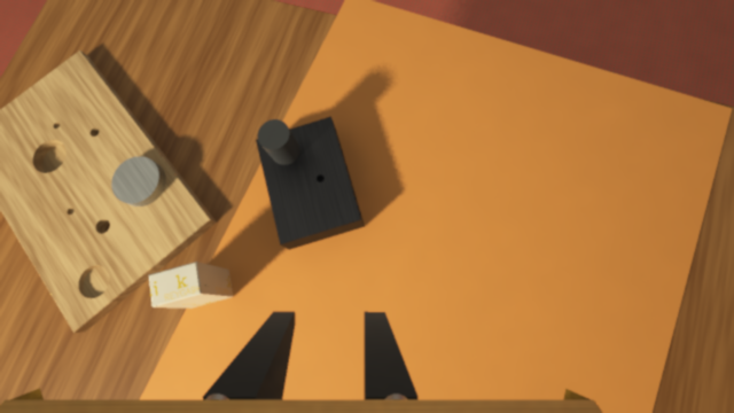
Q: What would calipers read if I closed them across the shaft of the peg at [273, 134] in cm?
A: 2.2 centimeters
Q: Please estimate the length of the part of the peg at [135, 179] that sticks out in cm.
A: 1.0 centimeters
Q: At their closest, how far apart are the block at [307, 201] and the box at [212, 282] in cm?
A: 4.8 centimeters
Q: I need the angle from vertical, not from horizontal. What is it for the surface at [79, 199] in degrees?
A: 90°
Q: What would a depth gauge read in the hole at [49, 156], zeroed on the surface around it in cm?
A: 1.0 centimeters
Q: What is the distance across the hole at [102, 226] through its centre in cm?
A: 1.2 centimeters
